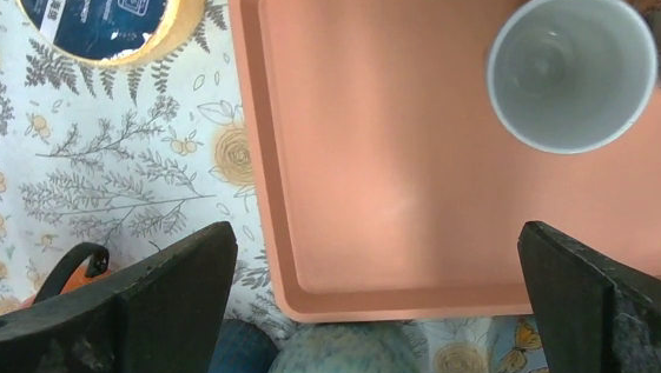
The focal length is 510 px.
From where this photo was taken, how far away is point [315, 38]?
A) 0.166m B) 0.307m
B
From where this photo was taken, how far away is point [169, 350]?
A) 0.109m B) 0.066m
A
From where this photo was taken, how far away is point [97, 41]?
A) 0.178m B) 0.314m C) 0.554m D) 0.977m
B
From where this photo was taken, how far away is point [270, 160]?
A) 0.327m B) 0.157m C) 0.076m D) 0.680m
A
